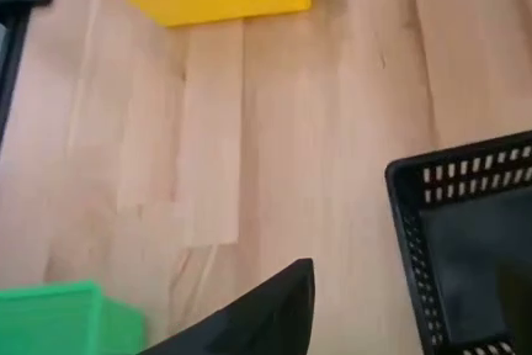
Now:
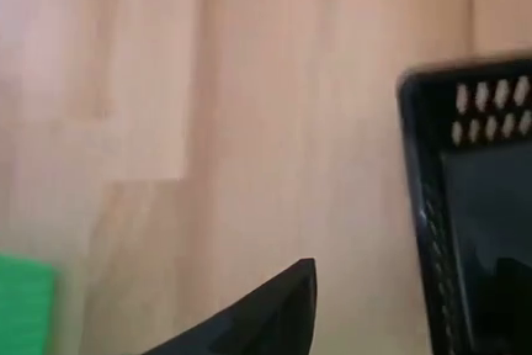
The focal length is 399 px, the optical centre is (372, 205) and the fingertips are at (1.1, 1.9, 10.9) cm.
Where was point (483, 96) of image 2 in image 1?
[440, 173]
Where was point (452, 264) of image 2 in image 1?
[434, 295]
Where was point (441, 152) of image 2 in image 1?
[419, 210]
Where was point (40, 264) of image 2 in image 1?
[137, 309]
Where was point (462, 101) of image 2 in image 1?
[427, 177]
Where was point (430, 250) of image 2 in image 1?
[416, 284]
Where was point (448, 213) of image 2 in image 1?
[428, 252]
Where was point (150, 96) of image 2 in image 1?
[210, 185]
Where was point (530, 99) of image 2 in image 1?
[470, 172]
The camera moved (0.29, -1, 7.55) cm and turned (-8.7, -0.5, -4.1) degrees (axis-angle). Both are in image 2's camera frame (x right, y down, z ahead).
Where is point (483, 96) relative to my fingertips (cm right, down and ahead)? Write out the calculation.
Match in image 1: (440, 173)
Lens distortion: small
Corrected for the turn = (440, 173) rotated by (8.7, 0.5, 4.1) degrees = (450, 116)
Parallax in x = 450 − 483 = -33 px
Pixels from centre = 450 − 372 = 78 px
Depth = (focal length × move right − pixels from centre × move ahead) / parallax = (399 × 0.29 − 78 × 7.55) / (-33) = (115.71 − 588.9) / (-33) = -473.19 / (-33) = 14.3 cm
Right of the camera = (x − centre x) × depth / focal length = (483 − 372) × 14.3 / 399 = 4.0 cm
Down from the camera = (y − centre y) × depth / focal length = (96 − 205) × 14.3 / 399 = -3.9 cm
From the fingertips = (right, down, depth) − fingertips = (4.0, -3.9, 14.3) − (1.1, 1.9, 10.9) = (2.9, -5.8, 3.4) cm
Between the fingers? no
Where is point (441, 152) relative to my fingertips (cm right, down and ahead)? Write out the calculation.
Match in image 1: (419, 210)
Lens distortion: small
Corrected for the turn = (419, 210) rotated by (8.7, 0.5, 4.1) degrees = (425, 153)
Parallax in x = 425 − 441 = -16 px
Pixels from centre = 425 − 372 = 53 px
Depth = (focal length × move right − pixels from centre × move ahead) / parallax = (399 × 0.29 − 53 × 7.55) / (-16) = (115.71 − 400.15) / (-16) = -284.44 / (-16) = 17.8 cm
Right of the camera = (x − centre x) × depth / focal length = (441 − 372) × 17.8 / 399 = 3.1 cm
Down from the camera = (y − centre y) × depth / focal length = (152 − 205) × 17.8 / 399 = -2.4 cm
From the fingertips = (right, down, depth) − fingertips = (3.1, -2.4, 17.8) − (1.1, 1.9, 10.9) = (2.0, -4.3, 6.9) cm
Between the fingers? no
